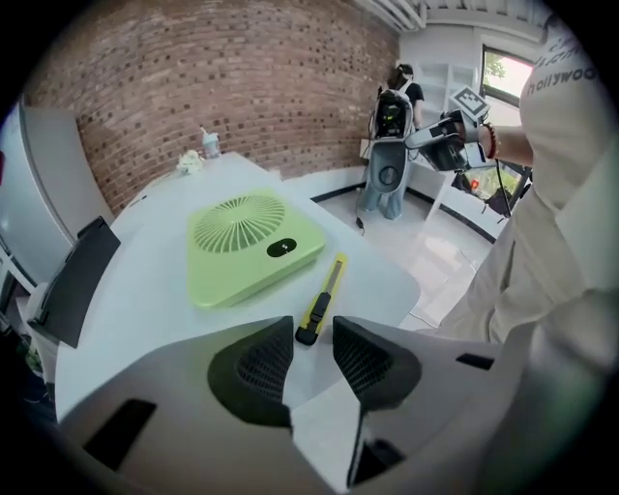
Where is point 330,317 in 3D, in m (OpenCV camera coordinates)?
(0.016, 0.064, 0.120)

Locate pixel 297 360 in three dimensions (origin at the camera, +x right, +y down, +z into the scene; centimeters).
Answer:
(-1.1, 8.9, 9.5)

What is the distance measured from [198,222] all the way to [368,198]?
1.675m

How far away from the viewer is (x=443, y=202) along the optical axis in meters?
1.723

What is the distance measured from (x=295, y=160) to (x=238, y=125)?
0.614 meters

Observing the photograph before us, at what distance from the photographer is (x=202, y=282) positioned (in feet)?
0.347

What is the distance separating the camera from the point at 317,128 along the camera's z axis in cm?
122.3

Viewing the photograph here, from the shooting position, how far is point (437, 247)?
122.3 centimetres

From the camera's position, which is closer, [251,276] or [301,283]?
[251,276]

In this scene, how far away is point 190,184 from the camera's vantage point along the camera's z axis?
0.391m

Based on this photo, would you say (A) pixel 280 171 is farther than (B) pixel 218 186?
Yes

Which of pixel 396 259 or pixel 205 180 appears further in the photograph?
pixel 396 259

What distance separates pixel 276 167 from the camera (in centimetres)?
125.4

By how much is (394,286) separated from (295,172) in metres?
1.512

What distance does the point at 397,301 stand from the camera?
0.127m

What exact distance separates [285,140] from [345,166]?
0.900 meters

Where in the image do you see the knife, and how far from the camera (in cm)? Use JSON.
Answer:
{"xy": [325, 299], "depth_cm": 12.1}

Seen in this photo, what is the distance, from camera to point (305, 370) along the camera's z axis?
8.9 cm
